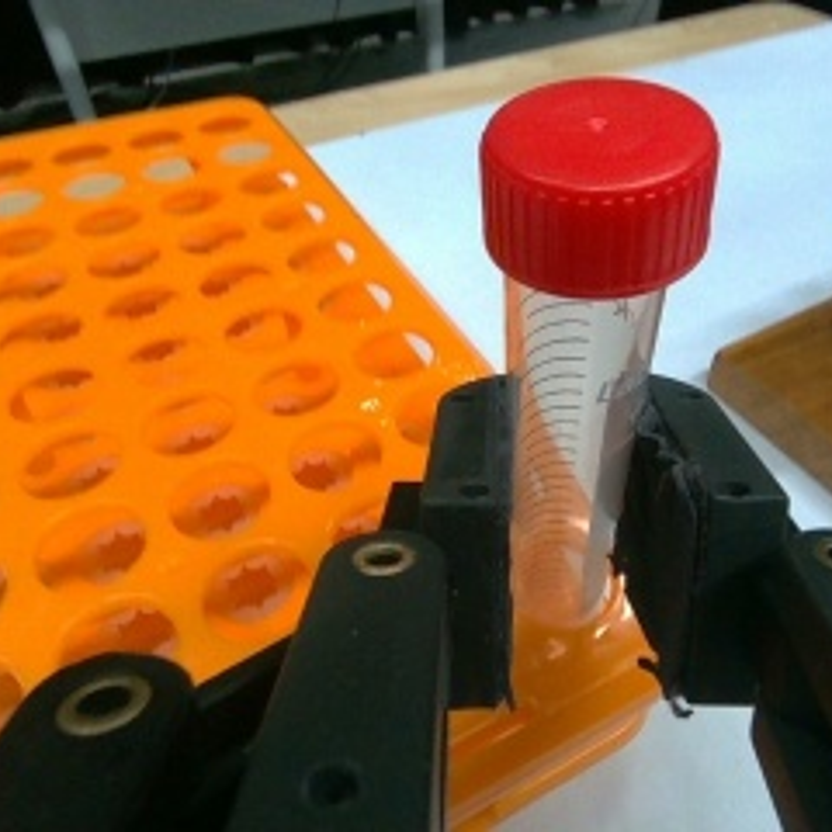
Operator: With the red screw cap at (x=598, y=150) as the destination, does the orange plastic rack at (x=154, y=355) travel closer to the camera or farther from the camera?
Robot: Closer.
Operator: In the photo, does the orange plastic rack at (x=154, y=355) lie right or left of the red screw cap at (x=598, y=150)?
Robot: Left.
Operator: In terms of width, is the red screw cap at (x=598, y=150) smaller than 2 in? Answer yes or no.
Robot: Yes.
